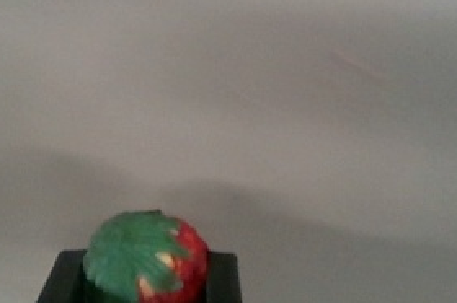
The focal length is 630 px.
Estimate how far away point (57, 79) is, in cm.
19.9
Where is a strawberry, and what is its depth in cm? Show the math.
Pixel: (146, 261)
Edges: (87, 281), (204, 281)
Span in pixels = 204 − 87 = 117 px
Actual span ≈ 2.7 cm
Distance from the camera = focal length × actual span ÷ span in pixels = 630 × 2.7 ÷ 117 = 14.5 cm
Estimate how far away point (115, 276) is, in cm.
14.0
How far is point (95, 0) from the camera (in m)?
0.19
